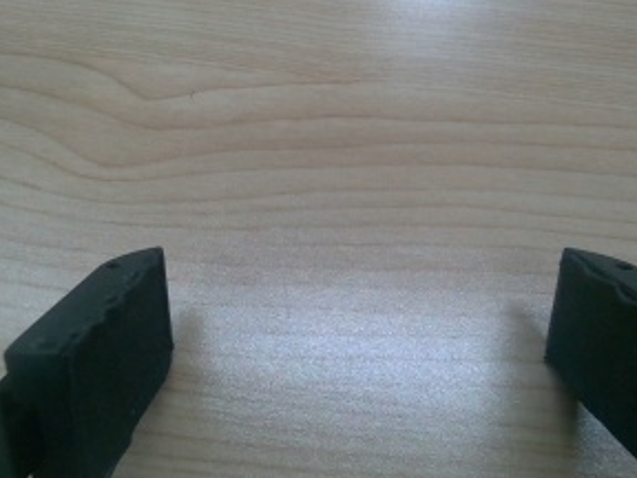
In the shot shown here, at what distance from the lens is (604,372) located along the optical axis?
0.249 ft

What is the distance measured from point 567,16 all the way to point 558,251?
8.9 centimetres

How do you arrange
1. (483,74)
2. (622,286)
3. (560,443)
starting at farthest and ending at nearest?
(483,74), (560,443), (622,286)

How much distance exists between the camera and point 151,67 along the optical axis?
14.5cm

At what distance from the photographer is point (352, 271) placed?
11.2 centimetres

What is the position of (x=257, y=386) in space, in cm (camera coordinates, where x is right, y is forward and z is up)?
(-1.3, 9.9, -3.1)

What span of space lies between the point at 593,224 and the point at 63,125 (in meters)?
0.143

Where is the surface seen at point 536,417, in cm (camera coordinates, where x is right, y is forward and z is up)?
(4.4, 9.7, -3.6)

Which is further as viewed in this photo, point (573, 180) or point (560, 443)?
point (573, 180)

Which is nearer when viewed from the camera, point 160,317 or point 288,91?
point 160,317

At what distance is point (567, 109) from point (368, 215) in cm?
6.9

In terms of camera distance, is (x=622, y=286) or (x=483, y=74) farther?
(x=483, y=74)

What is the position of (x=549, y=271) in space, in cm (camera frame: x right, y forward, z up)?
(5.4, 11.3, -0.8)

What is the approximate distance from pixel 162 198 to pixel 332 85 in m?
0.059

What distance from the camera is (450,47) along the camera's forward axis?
0.149 metres

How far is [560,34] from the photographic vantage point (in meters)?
0.153

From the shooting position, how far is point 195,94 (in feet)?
0.457

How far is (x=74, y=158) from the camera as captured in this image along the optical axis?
12.8 centimetres

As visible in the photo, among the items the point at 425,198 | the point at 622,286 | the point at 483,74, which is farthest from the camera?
the point at 483,74

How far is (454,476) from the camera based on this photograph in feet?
0.300

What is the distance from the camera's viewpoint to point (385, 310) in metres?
0.108

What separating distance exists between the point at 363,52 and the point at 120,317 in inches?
4.37

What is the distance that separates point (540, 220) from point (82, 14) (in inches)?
6.06
